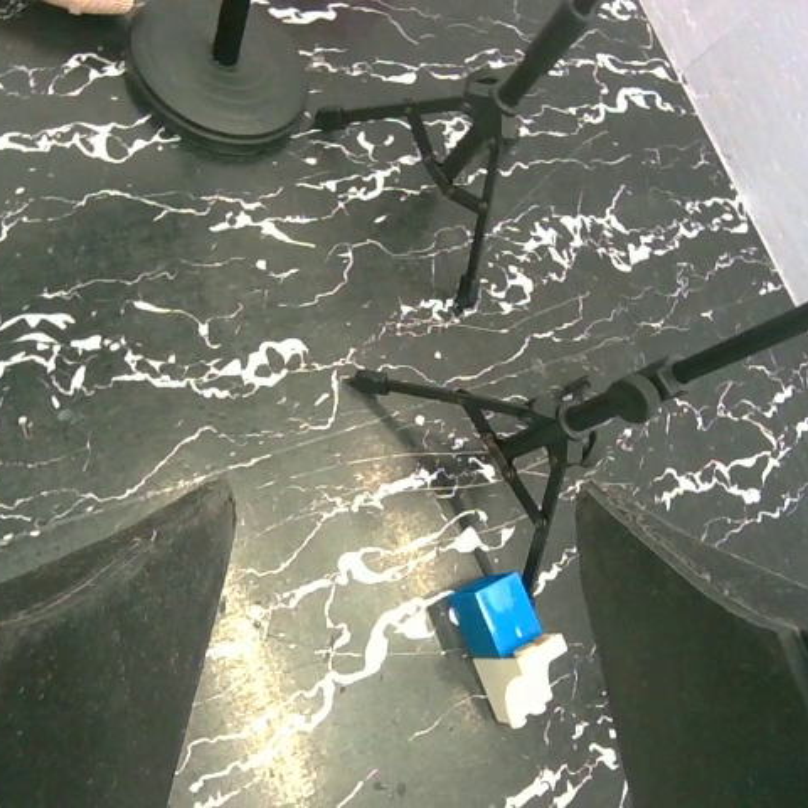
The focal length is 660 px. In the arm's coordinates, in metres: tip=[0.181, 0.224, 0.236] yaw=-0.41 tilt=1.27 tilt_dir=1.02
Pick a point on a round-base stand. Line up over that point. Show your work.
Round-base stand: at (241, 110)
Going straight down, the gripper lands at: (220, 593)
Error right in the picture ≈ -0.023 m (measured in the arm's xy plane; from this camera angle, the point appears right of the landing spot)
Error up in the picture ≈ 0.290 m
Picture right, in the arm's axes = (cos(yaw), sin(yaw)) = (cos(-0.41), sin(-0.41)) = (0.917, -0.399)
Picture up, in the arm's axes = (-sin(yaw), cos(yaw)) = (0.399, 0.917)
Move = error right * picture right + error up * picture up = -0.023 * (0.917, -0.399) + 0.290 * (0.399, 0.917) = (0.095, 0.275) m
Target = tip + move = (0.181, 0.224) + (0.095, 0.275) = (0.276, 0.499) m
Length of the move = sqrt(0.095^2 + 0.275^2) = 0.291 m
Lined up before the move (within 0.02 m)? 0.291 >= 0.02, so no
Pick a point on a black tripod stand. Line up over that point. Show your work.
Black tripod stand: at (563, 425)
Going straight down, the gripper lands at: (220, 593)
Error right in the picture ≈ 0.153 m
Error up in the picture ≈ 0.086 m
Picture right, in the arm's axes = (cos(yaw), sin(yaw)) = (cos(-0.41), sin(-0.41)) = (0.917, -0.399)
Picture up, in the arm's axes = (-sin(yaw), cos(yaw)) = (0.399, 0.917)
Move = error right * picture right + error up * picture up = 0.153 * (0.917, -0.399) + 0.086 * (0.399, 0.917) = (0.175, 0.018) m
Target = tip + move = (0.181, 0.224) + (0.175, 0.018) = (0.356, 0.242) m
Length of the move = sqrt(0.175^2 + 0.018^2) = 0.176 m
Lined up before the move (within 0.02 m)? 0.176 >= 0.02, so no
